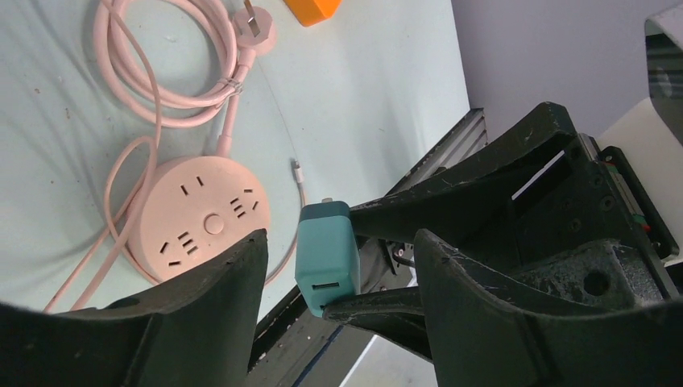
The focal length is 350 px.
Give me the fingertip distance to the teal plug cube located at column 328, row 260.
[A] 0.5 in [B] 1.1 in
A
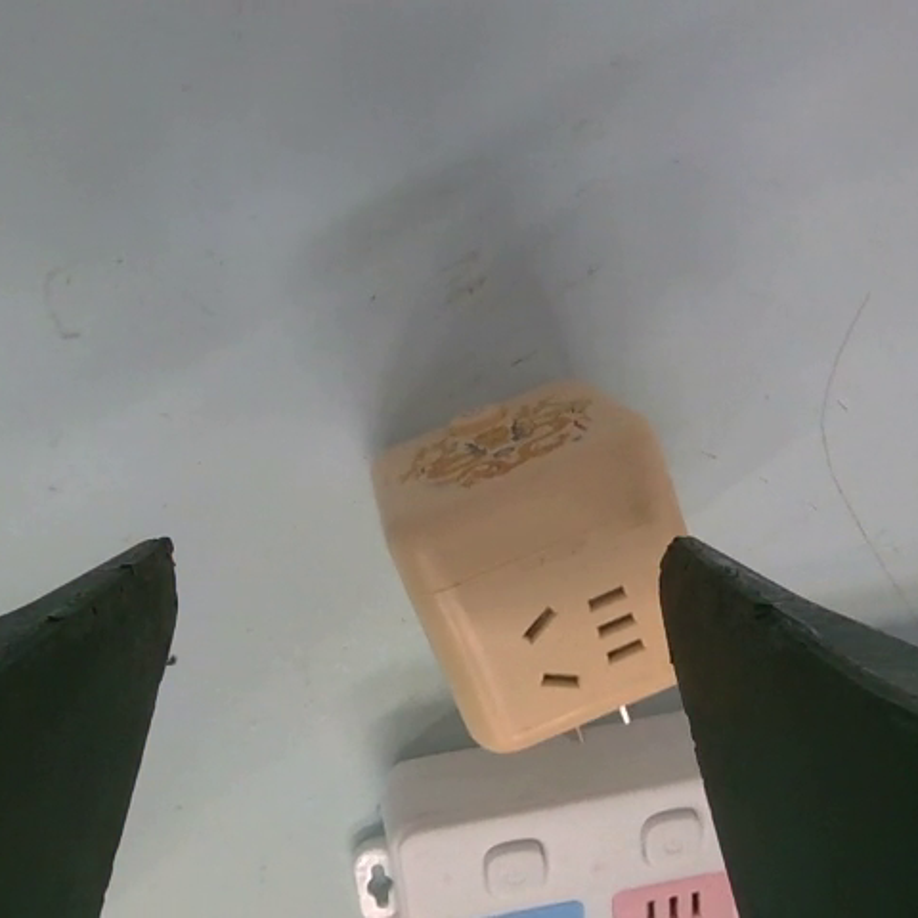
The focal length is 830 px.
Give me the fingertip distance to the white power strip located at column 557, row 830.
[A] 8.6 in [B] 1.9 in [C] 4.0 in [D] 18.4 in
C
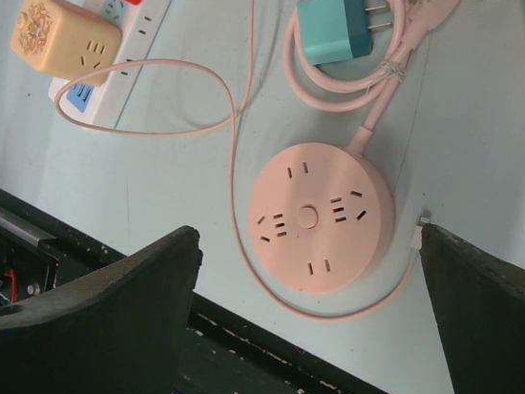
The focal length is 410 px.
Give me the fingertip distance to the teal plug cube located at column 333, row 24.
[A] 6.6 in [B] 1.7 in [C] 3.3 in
A
